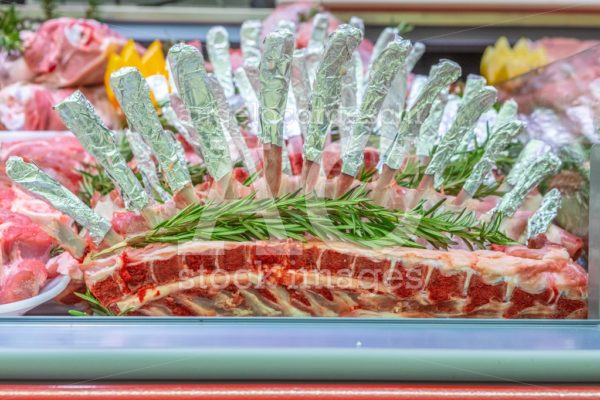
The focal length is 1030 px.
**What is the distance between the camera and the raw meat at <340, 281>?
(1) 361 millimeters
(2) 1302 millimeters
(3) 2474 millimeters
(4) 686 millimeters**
(4)

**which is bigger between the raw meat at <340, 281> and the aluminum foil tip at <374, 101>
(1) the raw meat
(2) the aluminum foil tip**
(1)

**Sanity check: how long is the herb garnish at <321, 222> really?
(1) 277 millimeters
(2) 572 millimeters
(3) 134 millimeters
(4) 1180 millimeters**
(1)

